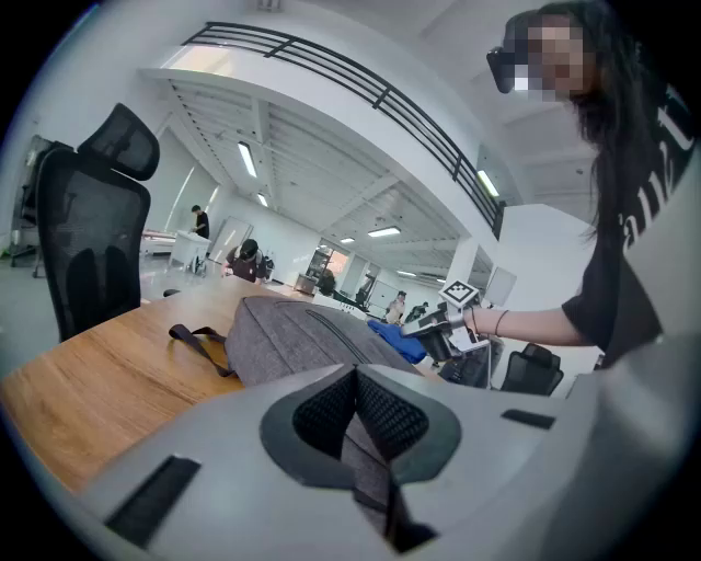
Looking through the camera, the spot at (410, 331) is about 0.4 m away.
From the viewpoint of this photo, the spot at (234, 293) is 0.6 m away.
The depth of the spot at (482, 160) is 2.4 m.
